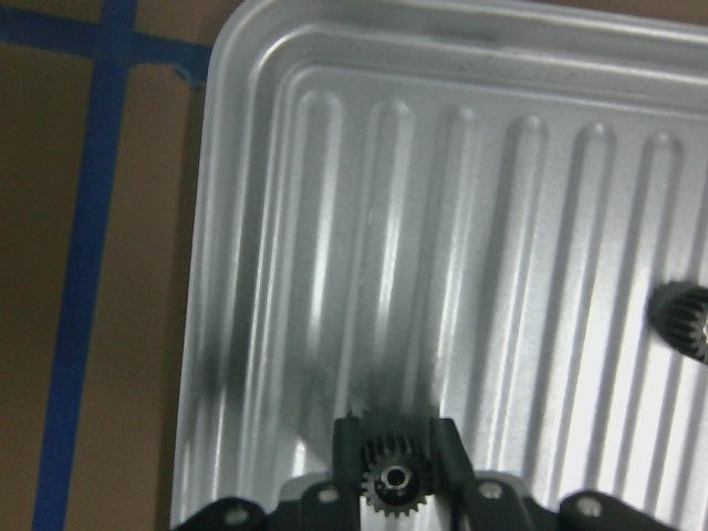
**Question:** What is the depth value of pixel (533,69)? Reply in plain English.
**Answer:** In camera coordinates, pixel (533,69) has a depth of 151 millimetres.

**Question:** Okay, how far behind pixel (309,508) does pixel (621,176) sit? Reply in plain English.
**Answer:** With pixel (309,508) set to zero depth, pixel (621,176) sits at 45 millimetres.

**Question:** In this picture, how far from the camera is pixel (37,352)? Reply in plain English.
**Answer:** In this image, the depth of pixel (37,352) is roughly 156 millimetres.

